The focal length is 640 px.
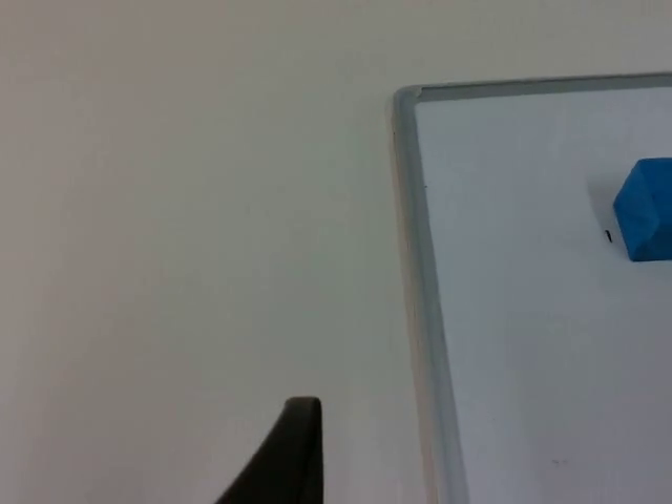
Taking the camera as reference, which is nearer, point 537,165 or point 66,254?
point 66,254

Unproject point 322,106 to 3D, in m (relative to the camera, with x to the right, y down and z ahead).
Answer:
(-0.014, -0.125, 0.512)

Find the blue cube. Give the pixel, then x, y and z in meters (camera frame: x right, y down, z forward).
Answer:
(647, 208), at (0.191, -0.034, 0.405)

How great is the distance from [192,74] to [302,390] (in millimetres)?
286

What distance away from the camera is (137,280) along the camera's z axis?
0.431 meters

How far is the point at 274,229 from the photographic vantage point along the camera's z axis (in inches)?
17.82

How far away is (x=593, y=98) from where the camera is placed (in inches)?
20.25

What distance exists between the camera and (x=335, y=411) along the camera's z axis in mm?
387

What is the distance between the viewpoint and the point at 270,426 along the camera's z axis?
0.382 m

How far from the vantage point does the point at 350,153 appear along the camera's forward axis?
48.8 centimetres

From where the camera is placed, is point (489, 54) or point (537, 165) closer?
point (537, 165)

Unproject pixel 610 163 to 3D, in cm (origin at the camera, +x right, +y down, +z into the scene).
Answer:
(20.0, -7.4, 48.0)

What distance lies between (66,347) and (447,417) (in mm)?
239

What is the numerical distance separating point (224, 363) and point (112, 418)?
0.233ft

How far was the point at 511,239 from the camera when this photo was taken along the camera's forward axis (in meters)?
0.447

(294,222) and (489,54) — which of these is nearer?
(294,222)

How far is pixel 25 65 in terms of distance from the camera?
53.0 centimetres

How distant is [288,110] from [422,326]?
0.687ft
